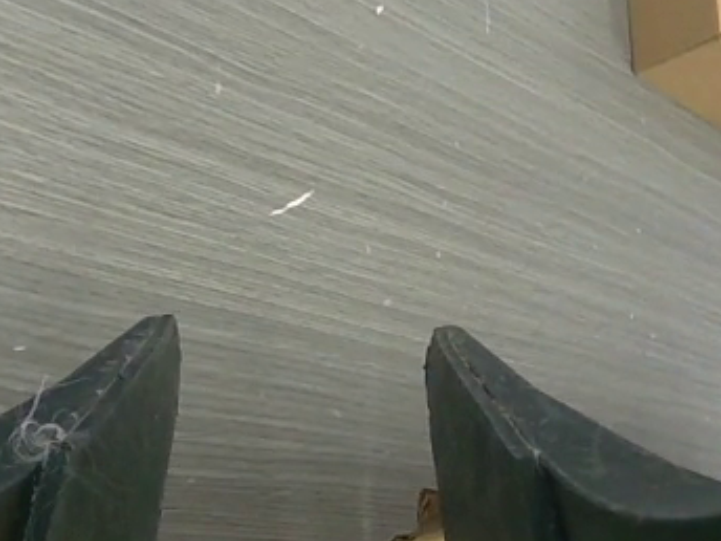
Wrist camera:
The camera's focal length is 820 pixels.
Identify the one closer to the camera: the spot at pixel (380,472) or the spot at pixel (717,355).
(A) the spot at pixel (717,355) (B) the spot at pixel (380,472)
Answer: B
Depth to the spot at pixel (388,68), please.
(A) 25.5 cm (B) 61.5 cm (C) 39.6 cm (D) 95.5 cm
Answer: C
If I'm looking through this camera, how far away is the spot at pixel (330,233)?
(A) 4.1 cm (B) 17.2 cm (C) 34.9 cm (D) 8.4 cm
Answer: C
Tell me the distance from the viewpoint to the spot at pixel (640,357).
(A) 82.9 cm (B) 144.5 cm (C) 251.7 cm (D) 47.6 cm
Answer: D
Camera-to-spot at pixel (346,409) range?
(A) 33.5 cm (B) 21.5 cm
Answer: A
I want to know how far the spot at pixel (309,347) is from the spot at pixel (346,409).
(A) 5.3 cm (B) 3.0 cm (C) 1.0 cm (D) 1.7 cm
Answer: B
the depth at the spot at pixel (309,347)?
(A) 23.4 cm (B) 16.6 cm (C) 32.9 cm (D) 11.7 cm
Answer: C
